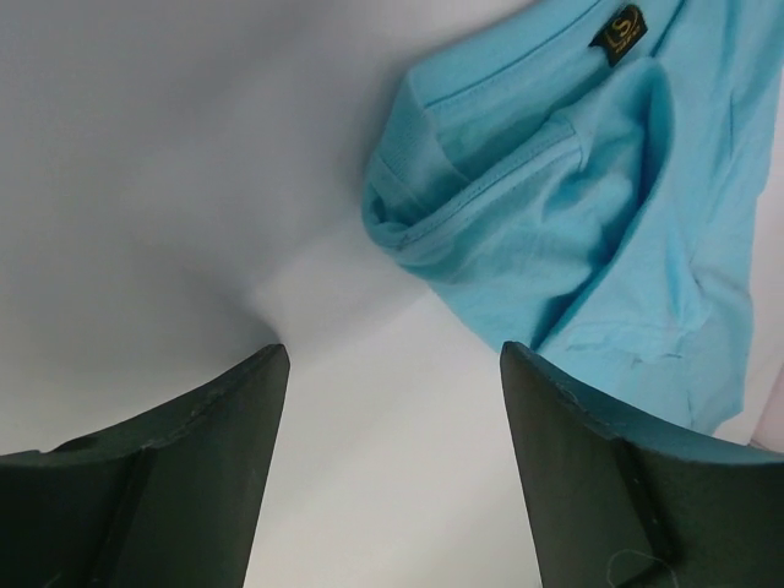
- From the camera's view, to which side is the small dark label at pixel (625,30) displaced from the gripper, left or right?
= right
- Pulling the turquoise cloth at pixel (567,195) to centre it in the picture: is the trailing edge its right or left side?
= right
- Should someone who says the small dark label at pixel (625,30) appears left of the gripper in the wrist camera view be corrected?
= yes
